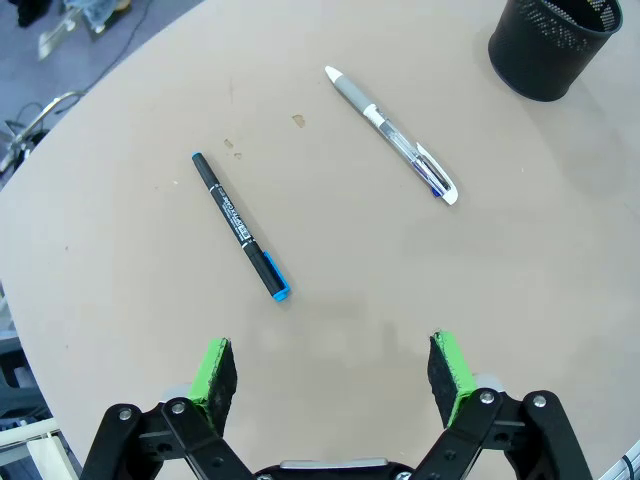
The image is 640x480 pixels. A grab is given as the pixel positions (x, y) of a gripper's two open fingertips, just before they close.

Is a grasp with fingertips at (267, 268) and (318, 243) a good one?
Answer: No

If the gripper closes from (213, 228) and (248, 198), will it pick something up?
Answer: Yes

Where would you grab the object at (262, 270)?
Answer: [[221, 229], [248, 208]]

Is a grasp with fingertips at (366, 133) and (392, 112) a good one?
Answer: Yes

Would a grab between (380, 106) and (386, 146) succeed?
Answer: No

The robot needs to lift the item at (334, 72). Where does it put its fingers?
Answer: [[365, 138], [400, 113]]

